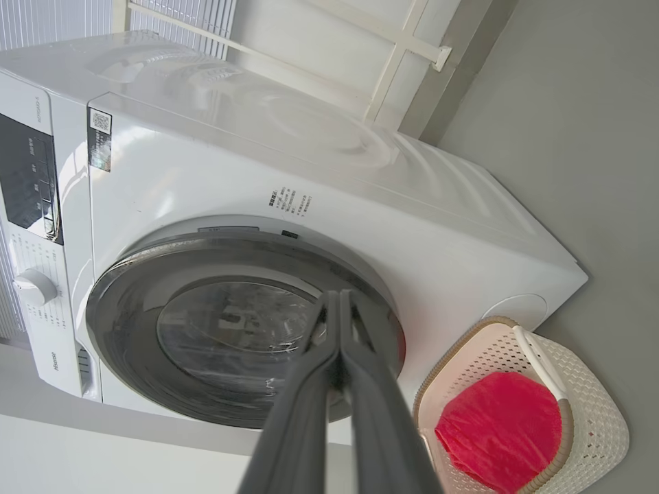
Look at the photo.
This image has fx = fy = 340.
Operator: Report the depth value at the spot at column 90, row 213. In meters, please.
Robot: I'd say 0.444 m.
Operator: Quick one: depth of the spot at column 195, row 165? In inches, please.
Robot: That's 16.3 in.
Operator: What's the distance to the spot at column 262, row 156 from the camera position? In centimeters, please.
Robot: About 43.0 cm from the camera.
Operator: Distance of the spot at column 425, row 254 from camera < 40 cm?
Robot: no
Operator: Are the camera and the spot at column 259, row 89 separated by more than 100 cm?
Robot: no
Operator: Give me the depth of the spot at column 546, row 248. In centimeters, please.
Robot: The camera is 56.0 cm from the spot at column 546, row 248.
